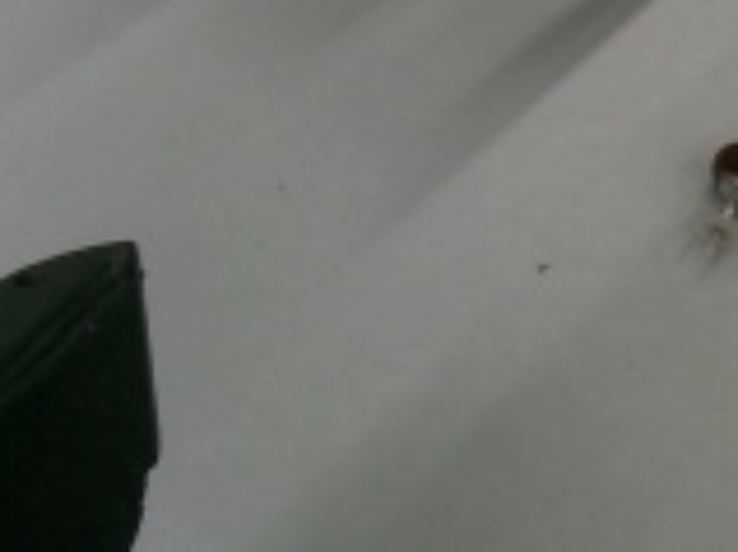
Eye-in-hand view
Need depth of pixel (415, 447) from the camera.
Looks like 5.8 inches.
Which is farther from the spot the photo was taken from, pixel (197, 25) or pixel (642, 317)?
Pixel (197, 25), it's more distant.
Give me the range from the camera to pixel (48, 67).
Its depth is about 7.3 inches.
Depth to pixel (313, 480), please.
5.7 inches.
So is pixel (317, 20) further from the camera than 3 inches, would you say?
Yes.
